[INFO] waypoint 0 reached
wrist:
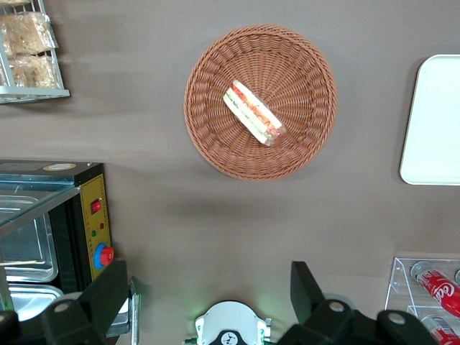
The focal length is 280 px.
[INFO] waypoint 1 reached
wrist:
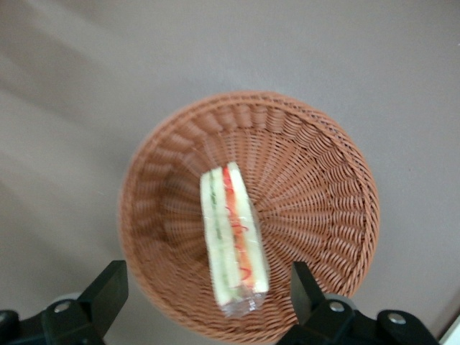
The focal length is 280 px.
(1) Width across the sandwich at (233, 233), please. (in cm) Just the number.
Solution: 5.4
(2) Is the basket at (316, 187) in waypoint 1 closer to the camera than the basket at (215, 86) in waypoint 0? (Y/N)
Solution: Y
